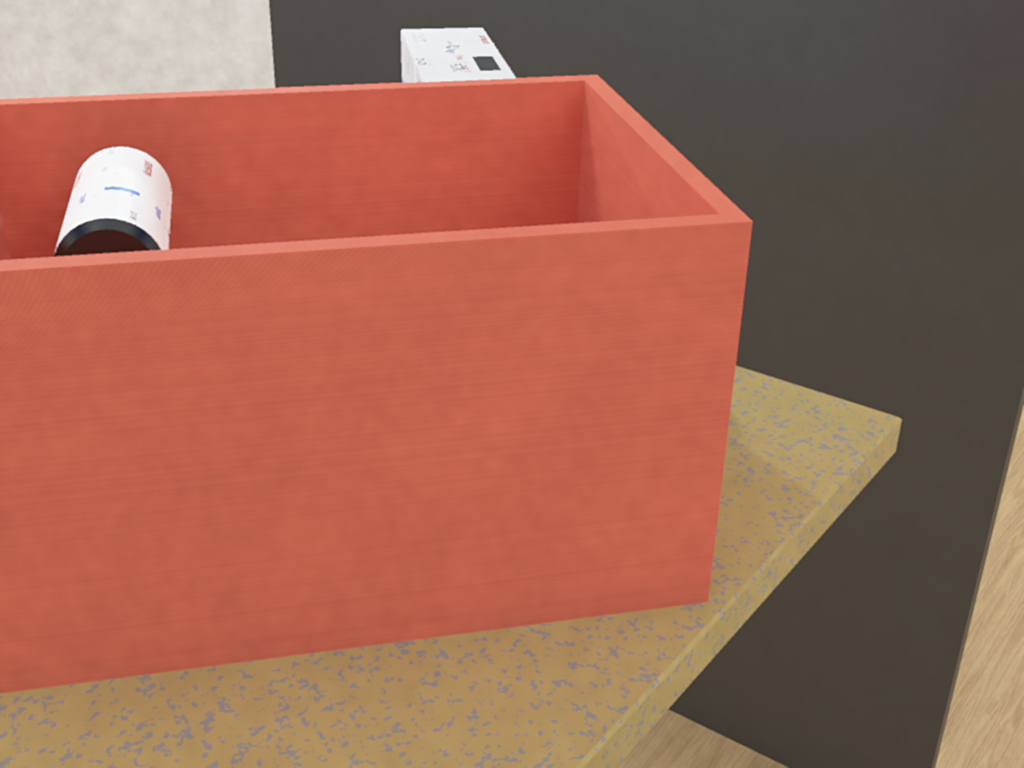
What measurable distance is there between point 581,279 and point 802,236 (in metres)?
0.713

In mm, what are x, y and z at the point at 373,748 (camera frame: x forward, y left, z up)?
(585, 64, -169)

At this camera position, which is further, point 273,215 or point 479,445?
point 273,215

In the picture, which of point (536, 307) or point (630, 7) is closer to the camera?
point (536, 307)

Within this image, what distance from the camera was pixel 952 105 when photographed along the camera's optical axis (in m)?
1.101

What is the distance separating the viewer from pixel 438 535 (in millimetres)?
625

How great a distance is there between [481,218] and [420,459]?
0.262 metres

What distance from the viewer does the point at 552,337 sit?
586 mm

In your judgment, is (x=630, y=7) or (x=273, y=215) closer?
(x=273, y=215)

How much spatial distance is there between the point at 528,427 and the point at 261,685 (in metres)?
0.184

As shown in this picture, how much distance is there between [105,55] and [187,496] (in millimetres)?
3220

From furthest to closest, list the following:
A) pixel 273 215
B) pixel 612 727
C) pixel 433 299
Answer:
pixel 273 215, pixel 612 727, pixel 433 299

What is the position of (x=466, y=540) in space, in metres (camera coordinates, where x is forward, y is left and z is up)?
(0.630, 0.023, -0.078)

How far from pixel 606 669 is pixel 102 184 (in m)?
0.358

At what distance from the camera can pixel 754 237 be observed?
126.6cm

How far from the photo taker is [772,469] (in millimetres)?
805

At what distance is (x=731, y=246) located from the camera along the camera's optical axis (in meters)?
0.584

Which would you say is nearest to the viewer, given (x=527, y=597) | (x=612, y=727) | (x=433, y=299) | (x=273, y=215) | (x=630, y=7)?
(x=433, y=299)

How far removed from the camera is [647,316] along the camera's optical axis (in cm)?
59.2

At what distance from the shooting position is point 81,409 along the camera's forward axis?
0.551 metres

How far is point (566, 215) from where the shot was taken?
0.831m

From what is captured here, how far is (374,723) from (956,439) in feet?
2.629

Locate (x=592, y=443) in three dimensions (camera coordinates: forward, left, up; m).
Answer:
(0.619, -0.040, -0.029)
